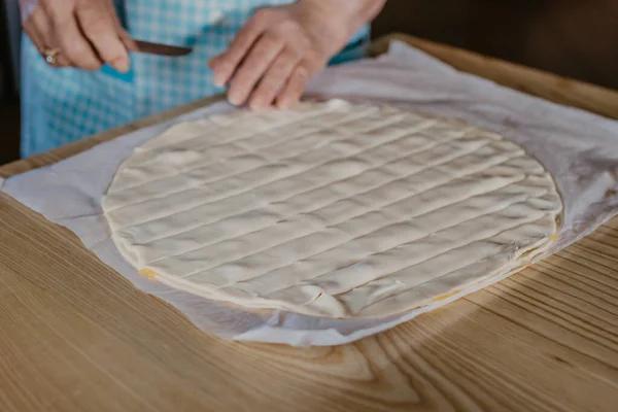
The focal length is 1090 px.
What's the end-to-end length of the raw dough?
451 mm
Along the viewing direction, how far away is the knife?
1284 mm
